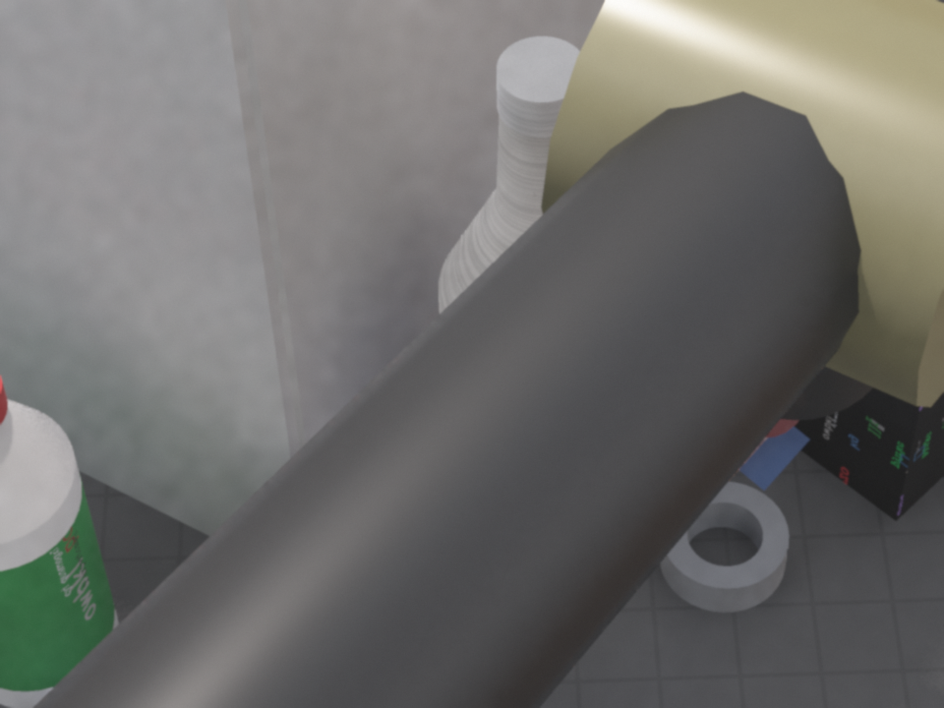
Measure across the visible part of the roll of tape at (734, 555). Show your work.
Real span ~ 5.5 cm
Opposite edges: (694, 604), (776, 506)
Span in the image = sqrt((776 - 694)**2 + (604 - 506)**2) = 128 px
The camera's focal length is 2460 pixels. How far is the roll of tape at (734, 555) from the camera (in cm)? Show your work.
Distance = focal length * real span / span in the image = 2460 * 5.5 / 128 = 105.7 cm
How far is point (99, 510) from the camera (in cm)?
106.9
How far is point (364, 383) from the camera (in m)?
0.996
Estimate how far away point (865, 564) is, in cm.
104.4
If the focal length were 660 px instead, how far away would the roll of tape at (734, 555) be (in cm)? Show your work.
Distance = focal length * real span / span in the image = 660 * 5.5 / 128 = 28.4 cm
